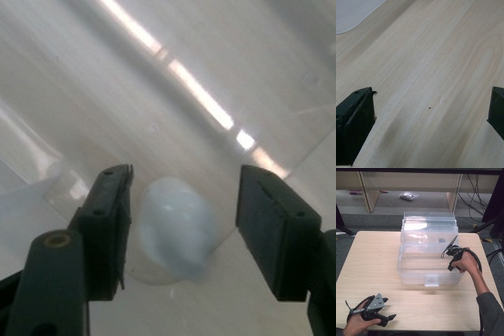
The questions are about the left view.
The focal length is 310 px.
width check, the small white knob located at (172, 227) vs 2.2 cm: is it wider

yep

